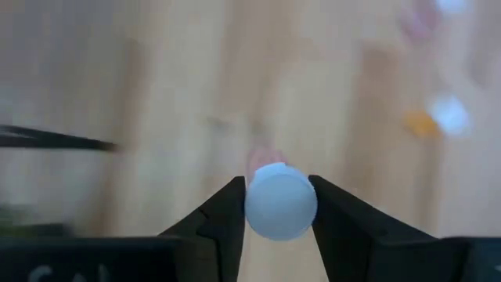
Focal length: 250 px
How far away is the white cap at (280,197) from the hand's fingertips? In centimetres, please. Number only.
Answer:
2.1
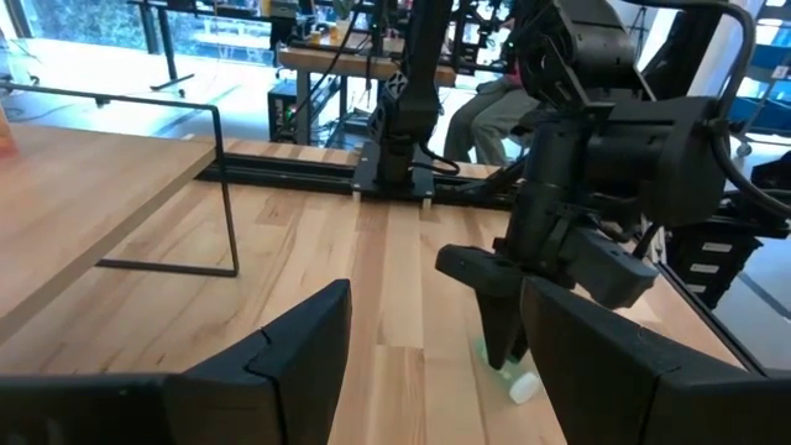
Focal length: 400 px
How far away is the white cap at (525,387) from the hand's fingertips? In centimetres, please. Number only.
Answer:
27.6
